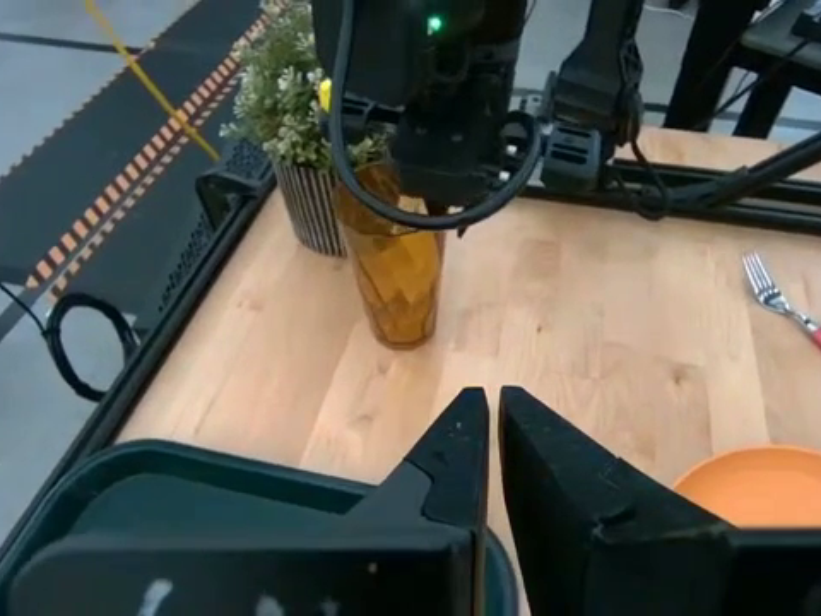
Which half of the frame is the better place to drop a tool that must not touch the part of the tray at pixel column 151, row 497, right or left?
Right.
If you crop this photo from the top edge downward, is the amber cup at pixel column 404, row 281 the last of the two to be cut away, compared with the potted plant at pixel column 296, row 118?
Yes.
